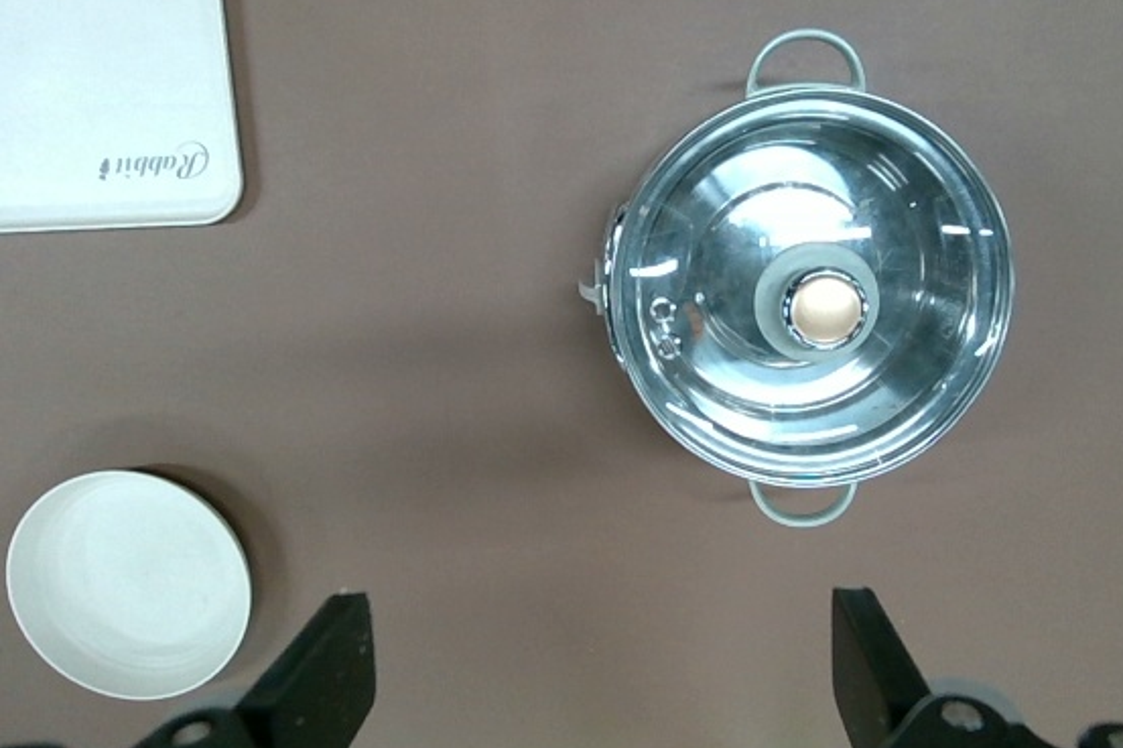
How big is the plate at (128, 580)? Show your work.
True span ≈ 19.8 cm
Opposite edges: (16, 528), (240, 640)
Apparent span = sqrt((240 - 16)^2 + (640 - 528)^2) = 250 px
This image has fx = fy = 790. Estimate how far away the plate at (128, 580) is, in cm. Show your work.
Distance from the camera = focal length * true span / apparent span = 790 * 19.8 / 250 = 62.6 cm
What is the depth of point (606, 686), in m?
0.66
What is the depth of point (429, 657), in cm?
66.0
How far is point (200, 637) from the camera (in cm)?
65.3
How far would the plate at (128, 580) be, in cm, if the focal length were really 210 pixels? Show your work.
Distance from the camera = focal length * true span / apparent span = 210 * 19.8 / 250 = 16.6 cm
